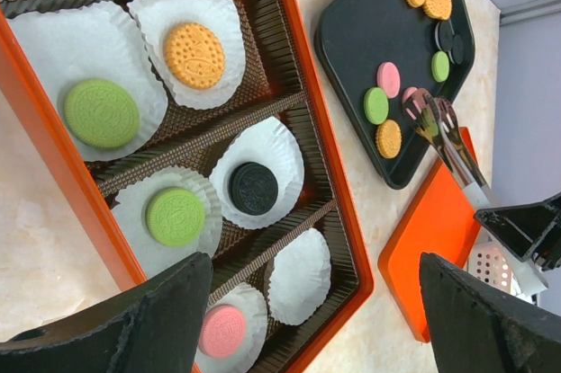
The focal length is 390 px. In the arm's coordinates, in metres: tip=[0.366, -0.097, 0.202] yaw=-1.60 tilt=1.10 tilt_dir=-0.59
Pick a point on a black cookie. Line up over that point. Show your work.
Black cookie: pixel (252, 185)
Spot straight below the gripper: (129, 234)
Gap right in the picture ≈ 0.100 m
Gap up in the picture ≈ 0.038 m
Picture right, in the arm's axes = (cos(yaw), sin(yaw)) = (cos(-1.60), sin(-1.60)) = (-0.029, -1.000)
Picture up, in the arm's axes = (-sin(yaw), cos(yaw)) = (1.000, -0.029)
Move = gap right × picture right + gap up × picture up = 0.100 × (-0.029, -1.000) + 0.038 × (1.000, -0.029) = (0.035, -0.101) m
New position = tip + move = (0.366, -0.097) + (0.035, -0.101) = (0.401, -0.198) m
Length of the move = √(0.035² + (-0.101)²) = 0.107 m
Lined up before moving (within 0.02 m)? 0.107 ≥ 0.02, so no
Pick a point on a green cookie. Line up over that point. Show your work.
Green cookie: pixel (101, 113)
Spot straight below the gripper: (129, 234)
Gap right in the picture ≈ -0.022 m
Gap up in the picture ≈ 0.079 m
Picture right, in the arm's axes = (cos(yaw), sin(yaw)) = (cos(-1.60), sin(-1.60)) = (-0.029, -1.000)
Picture up, in the arm's axes = (-sin(yaw), cos(yaw)) = (1.000, -0.029)
Move = gap right × picture right + gap up × picture up = -0.022 × (-0.029, -1.000) + 0.079 × (1.000, -0.029) = (0.080, 0.020) m
New position = tip + move = (0.366, -0.097) + (0.080, 0.020) = (0.446, -0.077) m
Length of the move = √(0.080² + 0.020²) = 0.082 m
Lined up before moving (within 0.02 m)? 0.082 ≥ 0.02, so no
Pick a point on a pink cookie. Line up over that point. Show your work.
Pink cookie: pixel (223, 327)
Spot straight below the gripper: (129, 234)
Gap right in the picture ≈ 0.077 m
Gap up in the picture ≈ -0.083 m
Picture right, in the arm's axes = (cos(yaw), sin(yaw)) = (cos(-1.60), sin(-1.60)) = (-0.029, -1.000)
Picture up, in the arm's axes = (-sin(yaw), cos(yaw)) = (1.000, -0.029)
Move = gap right × picture right + gap up × picture up = 0.077 × (-0.029, -1.000) + (-0.083) × (1.000, -0.029) = (-0.085, -0.075) m
New position = tip + move = (0.366, -0.097) + (-0.085, -0.075) = (0.281, -0.172) m
Length of the move = √((-0.085)² + (-0.075)²) = 0.113 m
Lined up before moving (within 0.02 m)? 0.113 ≥ 0.02, so no
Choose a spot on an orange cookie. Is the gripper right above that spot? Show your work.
Orange cookie: pixel (194, 53)
Spot straight below the gripper: (129, 234)
Gap right in the picture ≈ 0.041 m
Gap up in the picture ≈ 0.134 m
Picture right, in the arm's axes = (cos(yaw), sin(yaw)) = (cos(-1.60), sin(-1.60)) = (-0.029, -1.000)
Picture up, in the arm's axes = (-sin(yaw), cos(yaw)) = (1.000, -0.029)
Move = gap right × picture right + gap up × picture up = 0.041 × (-0.029, -1.000) + 0.134 × (1.000, -0.029) = (0.133, -0.045) m
New position = tip + move = (0.366, -0.097) + (0.133, -0.045) = (0.499, -0.142) m
Length of the move = √(0.133² + (-0.045)²) = 0.140 m
Lined up (within 0.02 m)? 0.140 ≥ 0.02, so no
